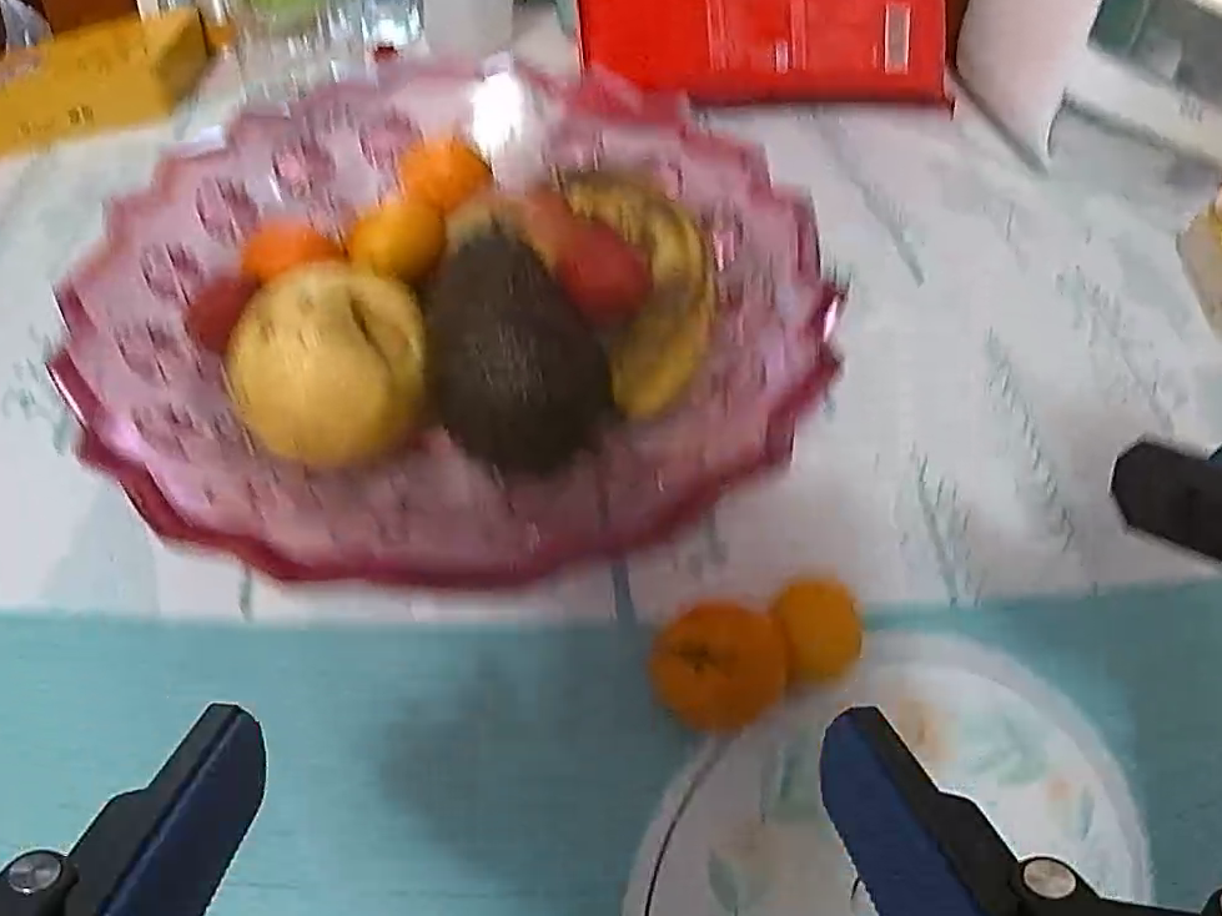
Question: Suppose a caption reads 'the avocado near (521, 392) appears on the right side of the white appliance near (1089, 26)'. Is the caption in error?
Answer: yes

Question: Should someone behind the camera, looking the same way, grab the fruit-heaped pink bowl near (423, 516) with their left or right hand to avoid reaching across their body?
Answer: left

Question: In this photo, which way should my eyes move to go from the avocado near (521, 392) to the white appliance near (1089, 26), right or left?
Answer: right

